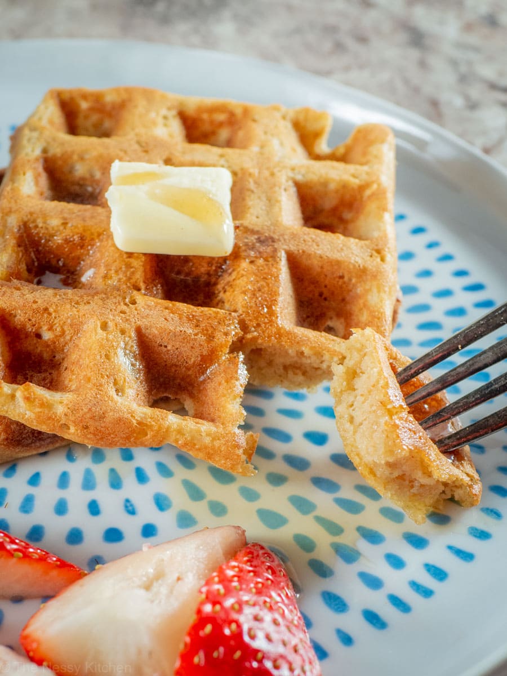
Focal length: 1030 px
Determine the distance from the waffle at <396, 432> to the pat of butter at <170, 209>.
about 0.068 m
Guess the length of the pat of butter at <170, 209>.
about 0.027 m
